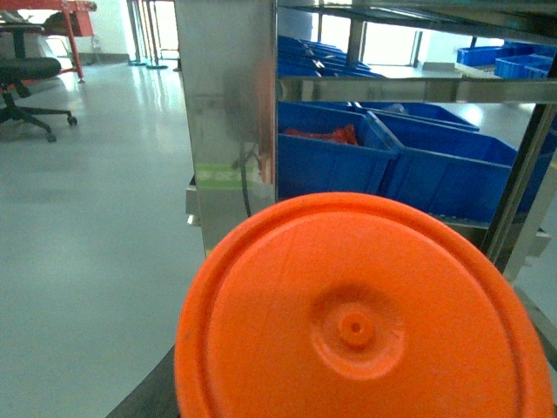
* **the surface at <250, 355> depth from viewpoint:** 7 cm
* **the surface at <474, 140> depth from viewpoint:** 119 cm
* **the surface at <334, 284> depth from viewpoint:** 7 cm
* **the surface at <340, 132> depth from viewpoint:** 110 cm
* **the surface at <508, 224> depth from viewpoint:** 81 cm
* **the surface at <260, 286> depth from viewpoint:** 8 cm
